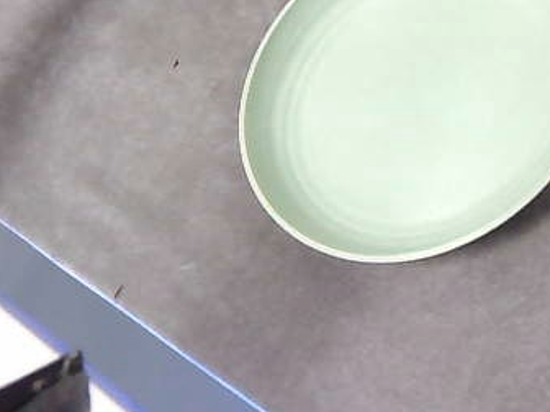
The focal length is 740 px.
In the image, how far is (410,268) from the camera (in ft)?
1.21

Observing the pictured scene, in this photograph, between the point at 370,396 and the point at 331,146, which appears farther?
the point at 331,146

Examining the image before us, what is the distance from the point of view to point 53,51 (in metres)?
0.57

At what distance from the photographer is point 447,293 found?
0.35 meters

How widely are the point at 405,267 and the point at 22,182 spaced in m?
0.29

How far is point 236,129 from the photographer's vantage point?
0.46 meters

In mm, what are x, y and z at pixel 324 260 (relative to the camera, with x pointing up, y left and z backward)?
(-29, -27, -394)

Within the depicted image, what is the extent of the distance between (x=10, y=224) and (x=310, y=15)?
0.25m

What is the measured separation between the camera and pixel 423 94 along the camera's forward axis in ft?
1.29

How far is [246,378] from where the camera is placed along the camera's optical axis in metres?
0.39

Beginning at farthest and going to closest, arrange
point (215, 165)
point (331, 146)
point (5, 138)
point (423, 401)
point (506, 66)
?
point (5, 138) > point (215, 165) > point (331, 146) > point (506, 66) > point (423, 401)

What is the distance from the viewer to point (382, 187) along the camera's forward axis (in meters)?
0.39

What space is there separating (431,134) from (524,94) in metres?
0.05

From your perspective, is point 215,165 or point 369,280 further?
point 215,165

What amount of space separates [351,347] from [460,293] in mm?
62

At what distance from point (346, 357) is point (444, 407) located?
5.7 centimetres

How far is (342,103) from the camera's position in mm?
420

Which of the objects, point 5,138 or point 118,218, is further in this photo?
point 5,138

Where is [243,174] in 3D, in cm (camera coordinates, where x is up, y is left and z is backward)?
(1.9, 1.9, -44.4)

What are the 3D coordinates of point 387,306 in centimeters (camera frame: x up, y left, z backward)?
(-5.1, -5.6, -36.6)

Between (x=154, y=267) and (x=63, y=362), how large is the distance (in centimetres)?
32.7

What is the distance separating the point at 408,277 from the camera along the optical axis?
36.6 cm

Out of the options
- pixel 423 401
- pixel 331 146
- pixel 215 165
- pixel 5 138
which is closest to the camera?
pixel 423 401
